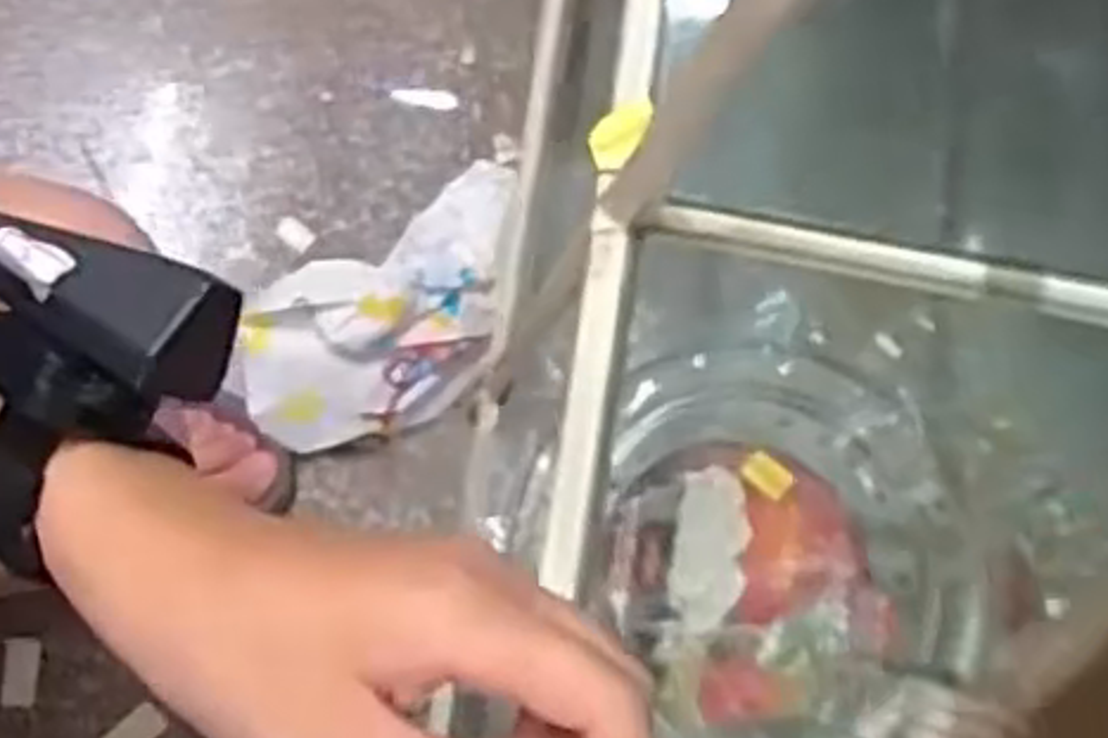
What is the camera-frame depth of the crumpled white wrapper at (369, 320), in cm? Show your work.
Opposite edges: (228, 388), (510, 224)
True size parallel to the image plane ≈ 19.5 cm
Size in pixels = √((510 − 228)² + (388 − 224)²) = 326 px
Focal length ≈ 1400 px
Distance = focal length × true size / size in pixels = 1400 × 19.5 / 326 = 83.7 cm
